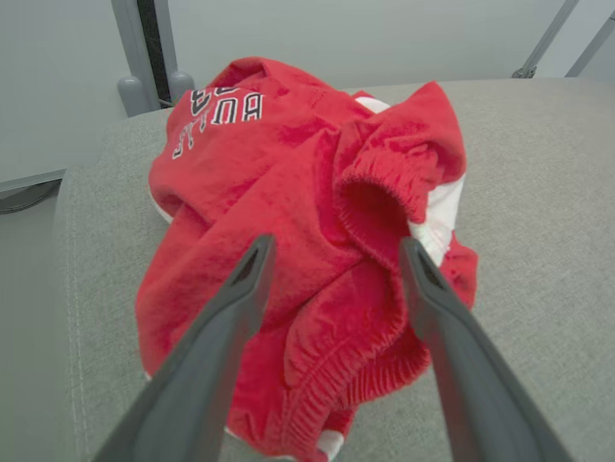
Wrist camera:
how far away is the seat seen at [573, 224] from the camera in this shot Answer: around 0.264 meters
For this photo, is the clothing seen at [291, 192] or the surface at [572, 356] closer to the camera? Answer: the clothing seen at [291, 192]
How far back from the lens is the surface at [4, 18]? Answer: around 0.404 meters
Work out how far the surface at [38, 205] is from the camera's viewpoint. Answer: around 0.646 meters
Between the seat seen at [573, 224] and the clothing seen at [291, 192], what's the distance? Answer: around 0.293 meters
Tell me how far it is between the surface at [484, 267] and the surface at [373, 239]. Answer: around 0.152 meters
Which is the far one, the surface at [364, 352] or the surface at [484, 267]? Answer: the surface at [484, 267]
